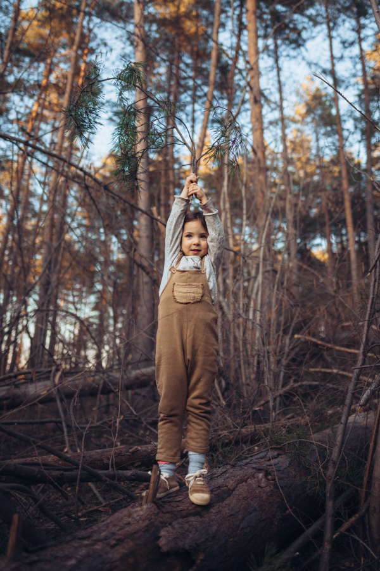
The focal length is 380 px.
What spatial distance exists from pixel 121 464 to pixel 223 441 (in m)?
0.88

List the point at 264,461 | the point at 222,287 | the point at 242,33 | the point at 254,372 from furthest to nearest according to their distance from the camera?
the point at 242,33, the point at 222,287, the point at 254,372, the point at 264,461

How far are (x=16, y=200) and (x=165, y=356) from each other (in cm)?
279

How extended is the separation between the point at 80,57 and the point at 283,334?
7973mm

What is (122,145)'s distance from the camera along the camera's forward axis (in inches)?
104

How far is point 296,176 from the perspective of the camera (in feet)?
46.6

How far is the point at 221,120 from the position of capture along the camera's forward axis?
2.75 m

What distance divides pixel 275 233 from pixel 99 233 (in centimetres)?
257

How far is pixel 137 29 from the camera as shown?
6.76 metres

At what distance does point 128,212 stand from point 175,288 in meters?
6.14

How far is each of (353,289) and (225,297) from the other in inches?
65.0

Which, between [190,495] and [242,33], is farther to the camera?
[242,33]

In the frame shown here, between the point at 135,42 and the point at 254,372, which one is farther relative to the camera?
the point at 135,42

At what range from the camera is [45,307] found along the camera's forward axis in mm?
4598

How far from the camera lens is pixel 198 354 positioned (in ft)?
7.62

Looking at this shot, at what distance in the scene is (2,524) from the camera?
2408 mm

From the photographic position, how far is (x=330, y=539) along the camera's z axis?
2012 mm

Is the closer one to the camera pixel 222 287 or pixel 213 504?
pixel 213 504

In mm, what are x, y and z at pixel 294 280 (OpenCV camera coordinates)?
(1477, -67, 5324)

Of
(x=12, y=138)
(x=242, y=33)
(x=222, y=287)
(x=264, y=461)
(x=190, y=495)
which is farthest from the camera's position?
(x=242, y=33)

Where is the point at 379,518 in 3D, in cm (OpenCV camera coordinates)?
(107, 132, 214)

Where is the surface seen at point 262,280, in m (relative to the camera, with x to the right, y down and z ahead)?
(0.93, -0.07, 4.87)

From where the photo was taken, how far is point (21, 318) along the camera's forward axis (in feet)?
13.4
